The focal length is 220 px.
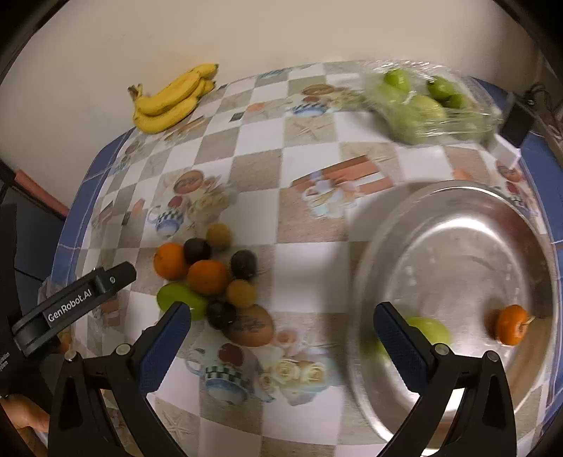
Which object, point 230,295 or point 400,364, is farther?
point 230,295

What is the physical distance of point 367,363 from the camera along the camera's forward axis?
12.3cm

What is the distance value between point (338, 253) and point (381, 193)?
7.5 cm

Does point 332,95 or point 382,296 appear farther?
point 332,95

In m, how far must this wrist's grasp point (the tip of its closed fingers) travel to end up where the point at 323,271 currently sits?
0.061

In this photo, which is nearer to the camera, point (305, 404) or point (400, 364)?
point (400, 364)

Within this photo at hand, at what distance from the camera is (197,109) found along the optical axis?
0.354 meters

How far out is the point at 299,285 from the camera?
0.179 m

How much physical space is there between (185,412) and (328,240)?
0.753 ft

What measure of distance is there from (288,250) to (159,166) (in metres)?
0.270

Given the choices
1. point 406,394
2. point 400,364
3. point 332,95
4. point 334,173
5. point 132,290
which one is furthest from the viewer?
point 332,95

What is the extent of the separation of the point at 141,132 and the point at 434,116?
589 mm

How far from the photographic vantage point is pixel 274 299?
0.592 feet

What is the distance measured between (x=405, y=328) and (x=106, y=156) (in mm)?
751

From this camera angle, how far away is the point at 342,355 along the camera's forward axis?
14.8cm

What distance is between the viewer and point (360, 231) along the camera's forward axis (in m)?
0.181

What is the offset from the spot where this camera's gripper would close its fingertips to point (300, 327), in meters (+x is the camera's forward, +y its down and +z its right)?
(0.036, 0.034, 0.015)

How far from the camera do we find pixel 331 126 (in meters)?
0.235

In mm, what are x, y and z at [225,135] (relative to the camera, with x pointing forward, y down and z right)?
(281, -155, -81)

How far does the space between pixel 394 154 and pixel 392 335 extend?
19.7 cm

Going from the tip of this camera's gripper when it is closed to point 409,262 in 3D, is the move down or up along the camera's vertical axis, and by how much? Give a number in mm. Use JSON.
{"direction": "up", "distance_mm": 19}

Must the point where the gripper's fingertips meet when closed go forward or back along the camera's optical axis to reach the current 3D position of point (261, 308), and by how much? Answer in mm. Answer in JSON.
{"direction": "forward", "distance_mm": 51}

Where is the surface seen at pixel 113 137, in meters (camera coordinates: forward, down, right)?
(0.477, -0.337, -0.538)

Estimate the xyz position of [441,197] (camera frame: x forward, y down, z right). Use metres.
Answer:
(0.144, -0.038, 0.137)

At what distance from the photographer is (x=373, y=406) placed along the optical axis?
0.335 feet

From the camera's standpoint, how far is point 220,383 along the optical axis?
0.528 ft

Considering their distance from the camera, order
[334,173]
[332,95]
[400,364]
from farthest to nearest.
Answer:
1. [332,95]
2. [334,173]
3. [400,364]
